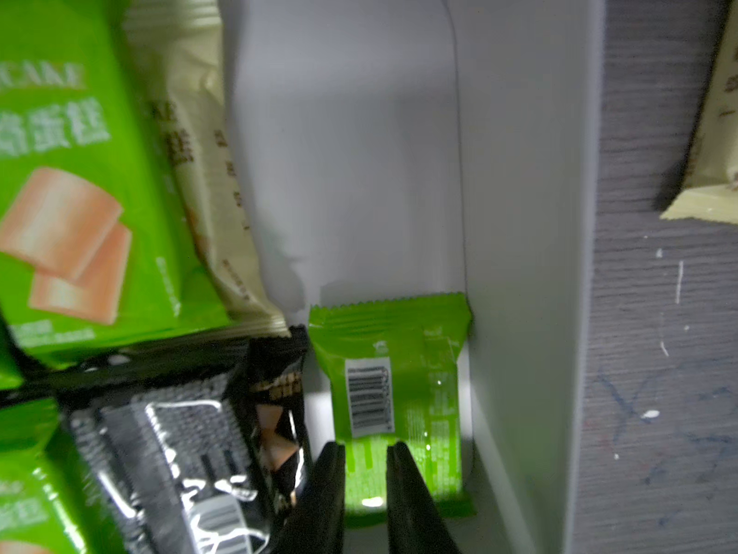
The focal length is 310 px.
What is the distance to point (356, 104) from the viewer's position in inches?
3.68

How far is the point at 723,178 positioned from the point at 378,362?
0.118 meters

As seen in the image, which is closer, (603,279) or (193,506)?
(193,506)

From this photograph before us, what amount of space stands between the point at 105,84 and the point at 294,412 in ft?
0.288

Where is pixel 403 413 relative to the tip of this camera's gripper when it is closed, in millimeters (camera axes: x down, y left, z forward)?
(-11, -8, 2)

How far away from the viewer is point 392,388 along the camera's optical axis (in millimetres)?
95

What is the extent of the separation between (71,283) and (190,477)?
0.173ft

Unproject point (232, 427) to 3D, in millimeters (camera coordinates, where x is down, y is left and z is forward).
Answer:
(36, 35, 81)

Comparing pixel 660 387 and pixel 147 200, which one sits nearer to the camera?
pixel 147 200

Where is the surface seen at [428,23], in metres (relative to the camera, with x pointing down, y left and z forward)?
(-0.068, -0.017, 0.089)

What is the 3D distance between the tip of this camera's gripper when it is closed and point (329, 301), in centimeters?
4.8

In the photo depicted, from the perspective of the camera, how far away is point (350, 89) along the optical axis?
92 millimetres

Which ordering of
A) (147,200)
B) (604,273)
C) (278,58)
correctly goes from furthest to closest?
1. (604,273)
2. (278,58)
3. (147,200)

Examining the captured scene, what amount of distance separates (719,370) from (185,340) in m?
0.204

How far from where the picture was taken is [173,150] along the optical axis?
0.251ft

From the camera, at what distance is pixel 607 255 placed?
0.364 feet

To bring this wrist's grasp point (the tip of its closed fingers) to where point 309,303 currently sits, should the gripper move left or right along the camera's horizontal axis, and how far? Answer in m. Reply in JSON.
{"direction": "left", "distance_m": 0.024}

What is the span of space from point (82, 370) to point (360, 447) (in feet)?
0.257

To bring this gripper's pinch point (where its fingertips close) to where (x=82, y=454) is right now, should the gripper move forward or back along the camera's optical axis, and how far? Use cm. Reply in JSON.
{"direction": "back", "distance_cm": 1.7}

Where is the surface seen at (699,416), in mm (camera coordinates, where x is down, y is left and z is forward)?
(57, -146, 132)

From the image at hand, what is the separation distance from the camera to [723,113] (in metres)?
0.092

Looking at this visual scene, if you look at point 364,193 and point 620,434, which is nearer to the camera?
point 364,193

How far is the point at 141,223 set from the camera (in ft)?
0.228

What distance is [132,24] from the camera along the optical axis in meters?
0.070

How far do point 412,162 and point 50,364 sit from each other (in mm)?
111

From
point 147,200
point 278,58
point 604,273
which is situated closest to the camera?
point 147,200

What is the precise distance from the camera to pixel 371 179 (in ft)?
0.325
